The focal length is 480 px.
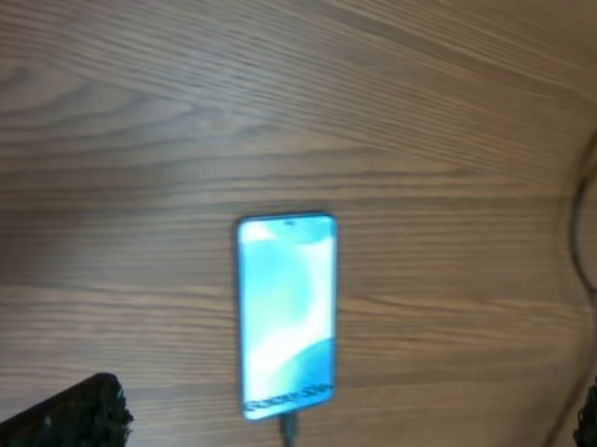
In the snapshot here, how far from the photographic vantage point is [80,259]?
0.314 meters

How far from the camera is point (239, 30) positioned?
324mm

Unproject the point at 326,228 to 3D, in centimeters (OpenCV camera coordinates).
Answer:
(2.2, 0.4, 36.4)

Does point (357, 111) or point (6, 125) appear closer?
point (6, 125)

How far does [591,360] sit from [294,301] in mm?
426

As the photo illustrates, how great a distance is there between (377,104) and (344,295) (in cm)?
15.5

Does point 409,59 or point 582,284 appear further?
point 582,284

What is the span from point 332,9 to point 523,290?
1.096 feet

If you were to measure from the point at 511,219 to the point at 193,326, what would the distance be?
0.309 meters

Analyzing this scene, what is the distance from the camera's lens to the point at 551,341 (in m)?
0.512

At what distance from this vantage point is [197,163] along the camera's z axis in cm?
33.0

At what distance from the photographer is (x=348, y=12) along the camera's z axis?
1.147 feet

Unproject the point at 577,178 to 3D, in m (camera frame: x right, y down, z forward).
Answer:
(0.296, -0.049, 0.478)

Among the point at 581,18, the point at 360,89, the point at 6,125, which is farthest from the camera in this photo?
the point at 581,18

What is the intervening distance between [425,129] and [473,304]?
0.180 m

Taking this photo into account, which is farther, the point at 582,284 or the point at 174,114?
the point at 582,284

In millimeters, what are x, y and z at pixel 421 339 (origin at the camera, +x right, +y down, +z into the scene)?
(114, 108, 434)

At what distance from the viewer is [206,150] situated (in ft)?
1.084

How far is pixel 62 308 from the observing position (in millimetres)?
316

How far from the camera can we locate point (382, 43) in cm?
36.4

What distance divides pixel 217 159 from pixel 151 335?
0.127 metres

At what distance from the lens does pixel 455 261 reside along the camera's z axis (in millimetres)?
432

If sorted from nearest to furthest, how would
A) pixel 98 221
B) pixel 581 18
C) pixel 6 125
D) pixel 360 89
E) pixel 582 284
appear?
pixel 6 125 < pixel 98 221 < pixel 360 89 < pixel 581 18 < pixel 582 284
